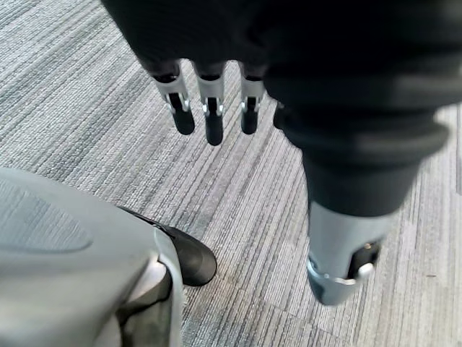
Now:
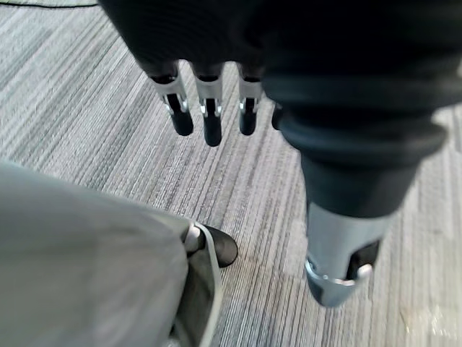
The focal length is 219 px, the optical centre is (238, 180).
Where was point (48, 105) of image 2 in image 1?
[29, 70]
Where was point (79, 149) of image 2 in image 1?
[54, 123]
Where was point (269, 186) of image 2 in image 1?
[263, 200]
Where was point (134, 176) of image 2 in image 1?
[112, 164]
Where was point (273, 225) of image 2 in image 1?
[261, 244]
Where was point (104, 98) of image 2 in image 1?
[94, 73]
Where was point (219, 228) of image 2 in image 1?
[200, 238]
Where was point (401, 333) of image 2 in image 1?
out of view
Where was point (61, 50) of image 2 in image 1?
[58, 14]
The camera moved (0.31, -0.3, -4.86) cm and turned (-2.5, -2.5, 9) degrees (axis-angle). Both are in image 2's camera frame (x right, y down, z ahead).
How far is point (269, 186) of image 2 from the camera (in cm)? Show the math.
Same point in image 1: (263, 200)
Lens distortion: small
Corrected for the turn = (263, 200) rotated by (2.5, 2.5, -9) degrees = (275, 186)
Shift in x = 275 - 269 = 6 px, too small to triangulate
Estimated depth ≈ 46.9 cm
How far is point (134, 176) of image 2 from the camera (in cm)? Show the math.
Same point in image 1: (112, 164)
Lens distortion: small
Corrected for the turn = (112, 164) rotated by (2.5, 2.5, -9) degrees = (122, 174)
Shift in x = 122 - 134 = -12 px
Pixels from centre = 122 - 238 = -116 px
Depth = (focal length · move right - pixels from centre · move ahead) / shift = (219 · 0.31 - (-116) · (-4.86)) / (-12) = (67.89 - 563.76) / (-12) = -495.87 / (-12) = 41.3 cm
